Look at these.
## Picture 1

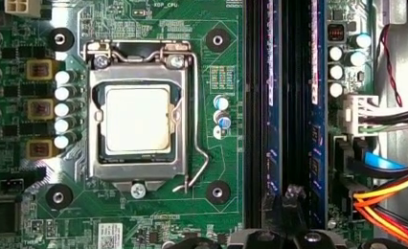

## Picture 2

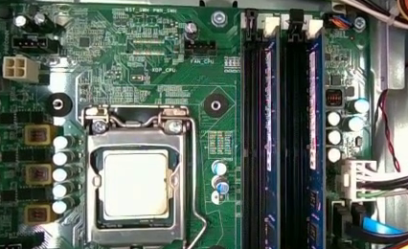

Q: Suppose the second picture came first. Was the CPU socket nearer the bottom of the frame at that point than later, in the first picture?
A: Yes
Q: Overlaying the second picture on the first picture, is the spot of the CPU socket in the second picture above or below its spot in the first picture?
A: Below
